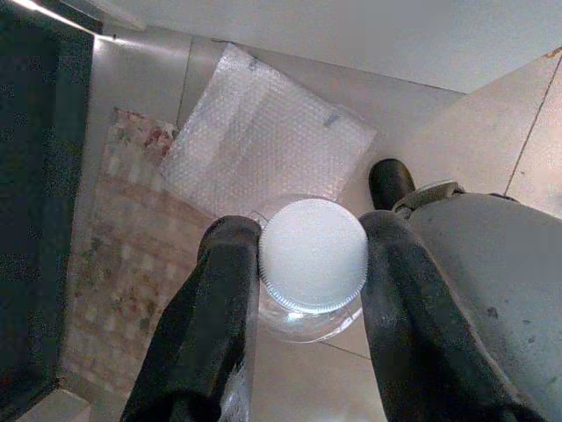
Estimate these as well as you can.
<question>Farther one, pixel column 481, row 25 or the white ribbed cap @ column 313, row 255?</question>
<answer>pixel column 481, row 25</answer>
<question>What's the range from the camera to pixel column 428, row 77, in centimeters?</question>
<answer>53.3 cm</answer>
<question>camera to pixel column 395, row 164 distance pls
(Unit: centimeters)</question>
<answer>59.4 cm</answer>
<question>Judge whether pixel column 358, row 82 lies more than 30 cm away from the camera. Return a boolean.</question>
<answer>true</answer>
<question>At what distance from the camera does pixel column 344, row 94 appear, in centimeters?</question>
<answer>60.1 cm</answer>
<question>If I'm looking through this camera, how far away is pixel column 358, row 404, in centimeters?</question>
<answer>70.6 cm</answer>
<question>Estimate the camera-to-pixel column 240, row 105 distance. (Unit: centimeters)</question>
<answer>63.4 cm</answer>
